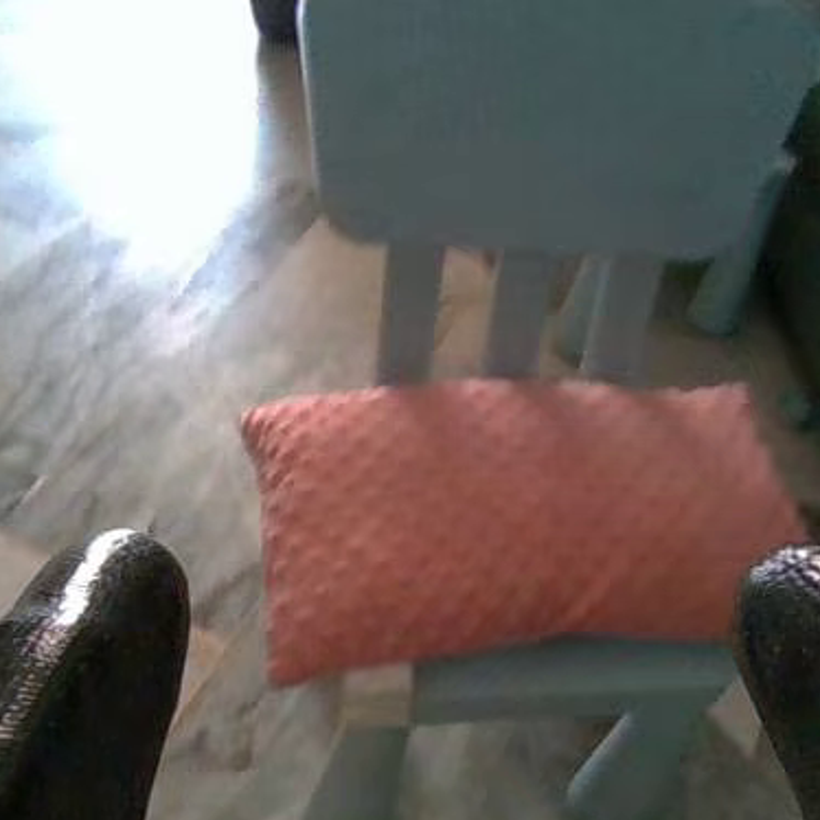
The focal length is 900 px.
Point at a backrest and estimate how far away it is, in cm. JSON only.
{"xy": [533, 130], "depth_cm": 63.9}
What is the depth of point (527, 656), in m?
0.647
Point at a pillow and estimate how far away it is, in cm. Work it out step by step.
Pixel: (459, 516)
Edge pixels: (263, 544), (782, 488)
Apparent span = sqrt((782 - 263)**2 + (544 - 488)**2) = 522 px
Real span ~ 40.4 cm
Depth = focal length * real span / apparent span = 900 * 40.4 / 522 = 69.7 cm
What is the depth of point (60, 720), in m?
0.070
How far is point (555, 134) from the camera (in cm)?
64.3
